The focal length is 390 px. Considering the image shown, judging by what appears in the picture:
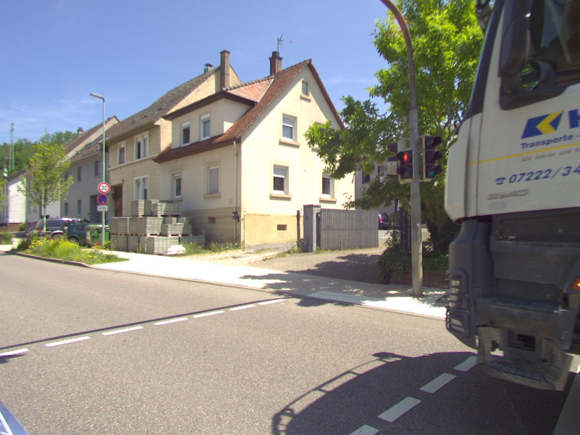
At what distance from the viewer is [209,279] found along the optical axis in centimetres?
1037

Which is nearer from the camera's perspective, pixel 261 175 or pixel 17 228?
pixel 261 175

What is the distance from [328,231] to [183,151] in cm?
1035

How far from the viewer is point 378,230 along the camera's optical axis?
56.8 ft

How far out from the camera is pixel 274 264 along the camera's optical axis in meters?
13.2

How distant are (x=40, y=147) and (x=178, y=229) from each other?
8.10 meters

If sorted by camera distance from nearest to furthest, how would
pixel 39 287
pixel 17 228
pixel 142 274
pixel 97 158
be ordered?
pixel 39 287, pixel 142 274, pixel 97 158, pixel 17 228

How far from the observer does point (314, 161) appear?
21.3m

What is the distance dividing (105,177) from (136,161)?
485cm

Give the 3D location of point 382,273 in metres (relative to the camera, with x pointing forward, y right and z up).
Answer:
(10.29, 2.50, -1.46)

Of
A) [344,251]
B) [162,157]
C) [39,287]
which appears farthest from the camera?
[162,157]

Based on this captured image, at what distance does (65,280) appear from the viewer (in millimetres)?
10682

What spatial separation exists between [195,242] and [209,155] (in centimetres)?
451

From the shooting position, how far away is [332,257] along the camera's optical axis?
44.9 feet

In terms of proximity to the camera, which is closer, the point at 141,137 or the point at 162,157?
the point at 162,157

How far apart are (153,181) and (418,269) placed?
19881 millimetres

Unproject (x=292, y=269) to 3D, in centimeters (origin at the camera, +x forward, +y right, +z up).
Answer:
(1191, 10, -156)

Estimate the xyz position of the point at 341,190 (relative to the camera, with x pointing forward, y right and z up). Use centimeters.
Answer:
(2281, 308, 152)

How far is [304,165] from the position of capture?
68.2 ft

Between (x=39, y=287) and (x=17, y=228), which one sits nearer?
(x=39, y=287)

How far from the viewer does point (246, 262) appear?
46.2 ft

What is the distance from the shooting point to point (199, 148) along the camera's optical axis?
776 inches

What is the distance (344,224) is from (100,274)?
8.95 meters
